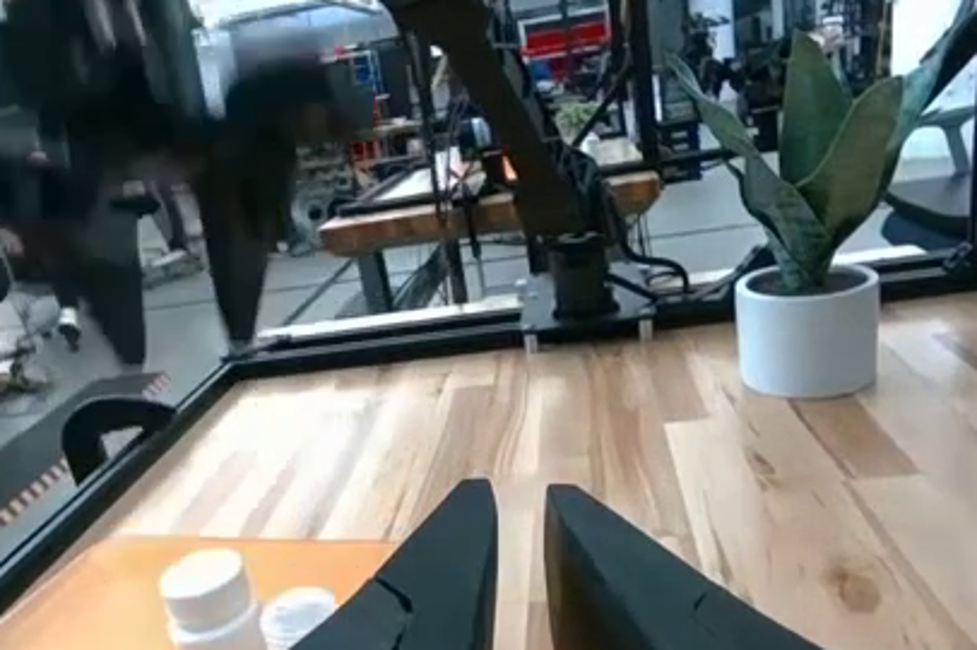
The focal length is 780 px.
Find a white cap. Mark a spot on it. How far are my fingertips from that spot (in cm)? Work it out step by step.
Where the fingertips would meet: pixel (528, 526), depth ~ 11.0 cm
White cap: pixel (205, 591), depth ~ 33.6 cm
Ahead = object depth - fingertip depth = 33.6 - 11.0 = 22.6 cm
Right of the fingertips ~ -11.8 cm
Down from the fingertips ~ 6.8 cm
Distance = sqrt(ahead**2 + right**2 + down**2) = sqrt(22.6**2 + (-11.8)**2 + 6.8**2) = 26.4 cm
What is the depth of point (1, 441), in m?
3.627
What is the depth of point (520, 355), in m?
0.783
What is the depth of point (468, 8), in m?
0.525
